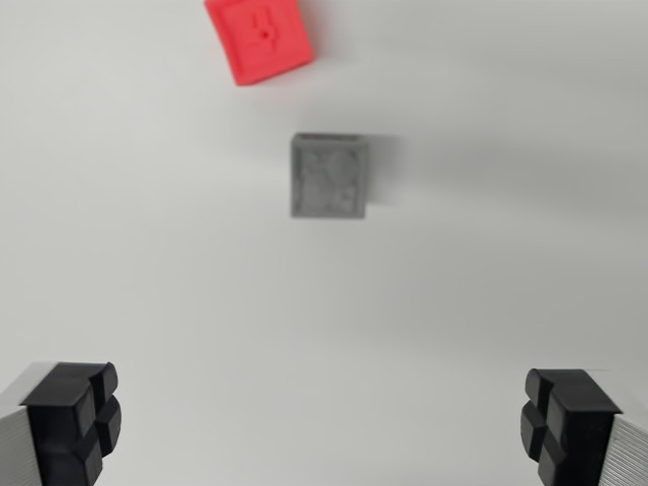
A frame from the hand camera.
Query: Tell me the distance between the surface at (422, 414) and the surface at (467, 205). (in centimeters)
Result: 19.5 centimeters
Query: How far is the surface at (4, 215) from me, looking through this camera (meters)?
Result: 0.416 meters
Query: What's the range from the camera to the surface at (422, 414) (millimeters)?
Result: 465 millimeters
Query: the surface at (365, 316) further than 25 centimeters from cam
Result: Yep
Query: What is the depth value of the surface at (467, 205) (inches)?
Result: 16.2 inches
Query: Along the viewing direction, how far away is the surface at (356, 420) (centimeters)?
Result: 46.7 centimeters
